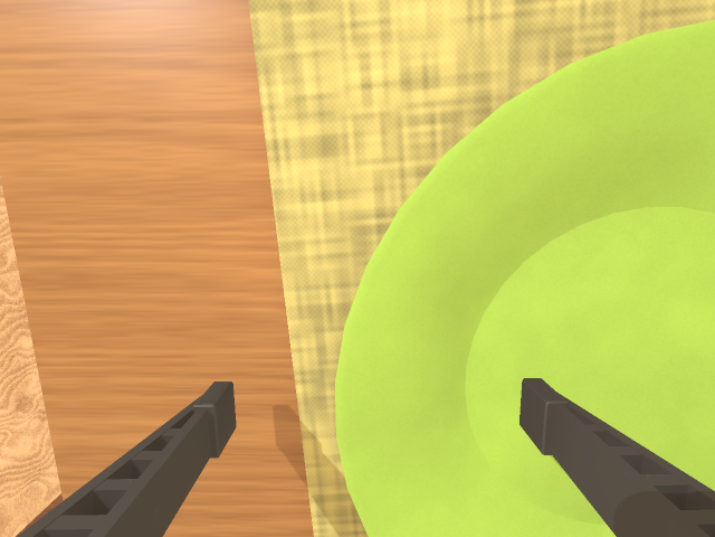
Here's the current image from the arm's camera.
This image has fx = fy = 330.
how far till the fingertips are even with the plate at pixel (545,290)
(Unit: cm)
0.8 centimeters
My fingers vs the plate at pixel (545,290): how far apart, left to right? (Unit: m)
right: 0.059 meters
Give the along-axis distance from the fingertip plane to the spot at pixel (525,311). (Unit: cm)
0.9 centimeters
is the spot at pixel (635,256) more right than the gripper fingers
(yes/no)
yes
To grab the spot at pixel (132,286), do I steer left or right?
left
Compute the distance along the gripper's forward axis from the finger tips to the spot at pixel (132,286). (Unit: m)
0.017 meters
